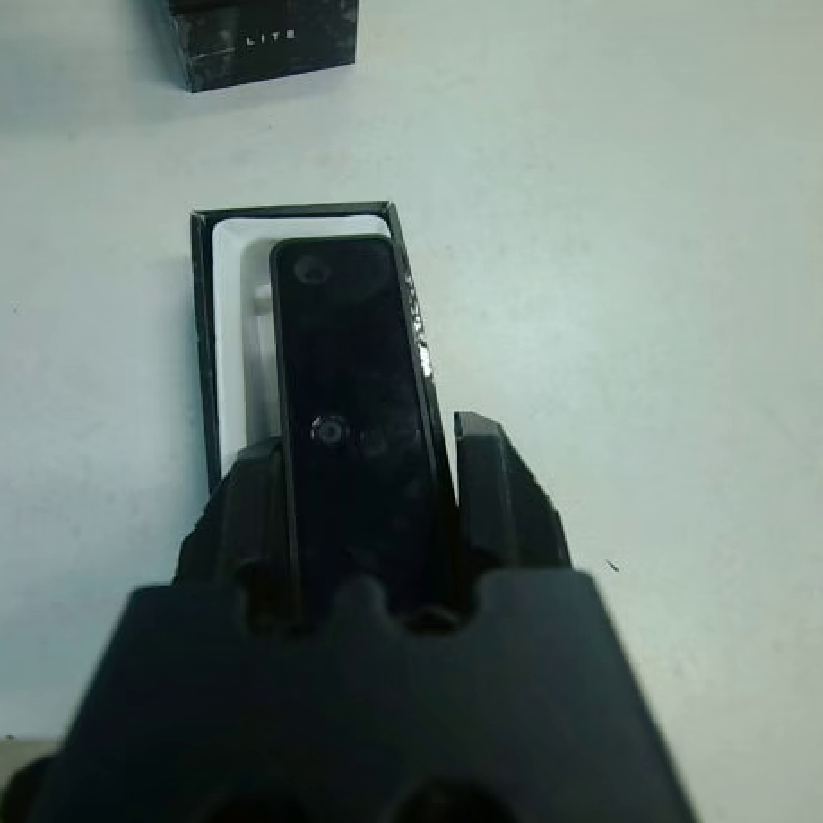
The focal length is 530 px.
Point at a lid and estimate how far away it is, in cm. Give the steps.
Position in the image: (266, 42)
Opposite edges: (160, 46), (355, 46)
Span in the image = 355 − 160 = 195 px
True span ≈ 6.1 cm
Distance = focal length × true span ÷ span in the image = 530 × 6.1 ÷ 195 = 16.6 cm
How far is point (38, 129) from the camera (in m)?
0.15
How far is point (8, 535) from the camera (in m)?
0.12
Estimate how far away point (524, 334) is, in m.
0.15
